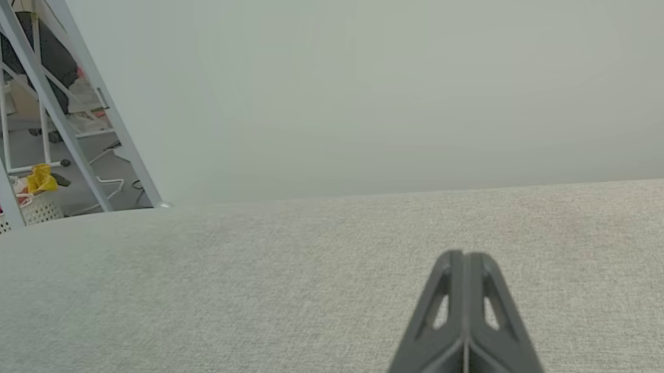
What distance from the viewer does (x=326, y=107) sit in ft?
2.403

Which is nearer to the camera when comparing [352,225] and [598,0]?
[352,225]

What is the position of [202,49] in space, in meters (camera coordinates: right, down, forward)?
(-0.181, -0.197, 0.779)

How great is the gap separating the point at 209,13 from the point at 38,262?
392 millimetres

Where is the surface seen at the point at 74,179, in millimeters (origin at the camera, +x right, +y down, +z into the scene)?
(-849, -18, 1871)

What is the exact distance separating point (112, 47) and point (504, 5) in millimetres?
601

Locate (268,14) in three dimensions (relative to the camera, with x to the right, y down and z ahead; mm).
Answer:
(-81, -230, 707)

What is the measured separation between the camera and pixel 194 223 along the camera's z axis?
21.22 inches

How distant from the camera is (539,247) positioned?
0.334 metres

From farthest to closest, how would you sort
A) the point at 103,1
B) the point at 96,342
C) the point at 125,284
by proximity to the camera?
the point at 103,1 → the point at 125,284 → the point at 96,342

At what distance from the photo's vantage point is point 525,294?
289mm

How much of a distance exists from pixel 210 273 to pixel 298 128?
38.6 cm

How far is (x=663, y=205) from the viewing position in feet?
1.146

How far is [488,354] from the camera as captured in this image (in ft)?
0.234

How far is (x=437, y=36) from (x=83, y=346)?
0.488m

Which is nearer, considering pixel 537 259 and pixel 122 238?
pixel 537 259

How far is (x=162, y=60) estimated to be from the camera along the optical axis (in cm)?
82.1

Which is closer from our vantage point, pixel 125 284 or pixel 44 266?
pixel 125 284

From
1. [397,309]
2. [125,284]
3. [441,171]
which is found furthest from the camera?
[441,171]

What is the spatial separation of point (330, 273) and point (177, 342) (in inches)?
4.30

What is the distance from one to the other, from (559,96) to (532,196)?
22.1cm

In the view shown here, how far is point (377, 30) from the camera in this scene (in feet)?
2.120

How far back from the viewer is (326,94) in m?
0.723
